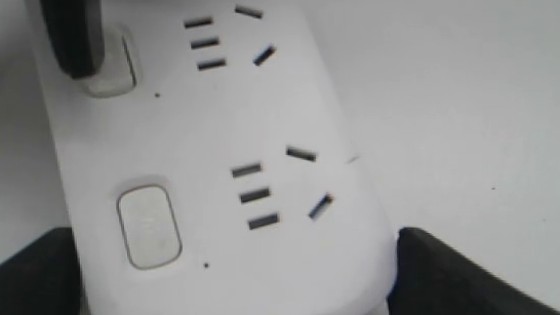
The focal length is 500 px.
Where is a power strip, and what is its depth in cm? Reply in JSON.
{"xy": [234, 239], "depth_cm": 10.1}
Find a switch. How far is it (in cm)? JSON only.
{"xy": [146, 209], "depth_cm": 10.2}
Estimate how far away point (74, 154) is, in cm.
10.5
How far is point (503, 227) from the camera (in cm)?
15.0
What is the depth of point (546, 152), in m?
0.16
